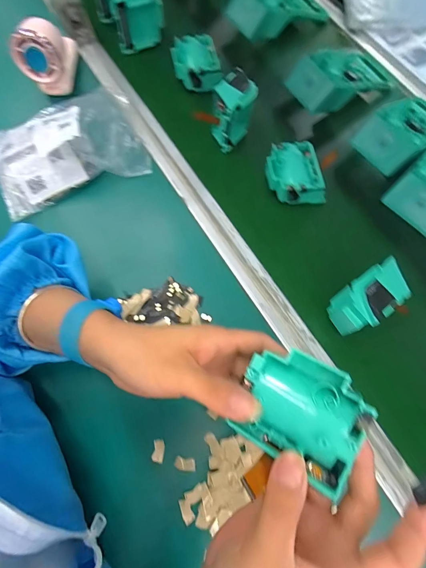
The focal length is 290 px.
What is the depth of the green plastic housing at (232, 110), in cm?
41.7
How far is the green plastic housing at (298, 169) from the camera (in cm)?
41.3
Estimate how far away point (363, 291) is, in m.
0.31
